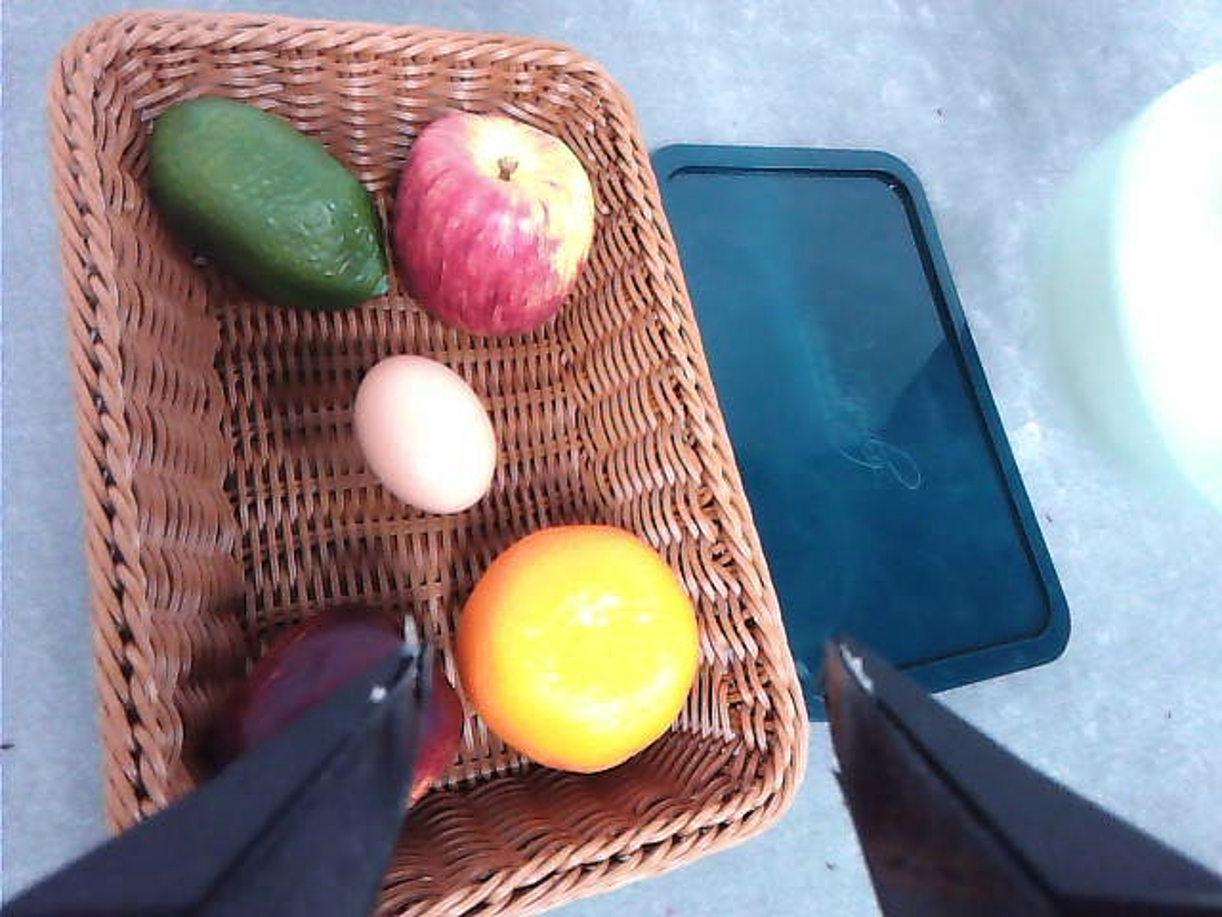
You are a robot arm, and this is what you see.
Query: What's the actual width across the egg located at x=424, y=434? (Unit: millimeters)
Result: 58
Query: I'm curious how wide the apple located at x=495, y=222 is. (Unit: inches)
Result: 2.7
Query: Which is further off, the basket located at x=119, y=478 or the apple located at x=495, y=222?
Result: apple
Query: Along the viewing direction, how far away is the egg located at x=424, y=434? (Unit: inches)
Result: 11.2
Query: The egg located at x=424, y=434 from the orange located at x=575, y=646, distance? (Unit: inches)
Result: 3.4
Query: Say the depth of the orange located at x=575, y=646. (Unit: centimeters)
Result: 26.1
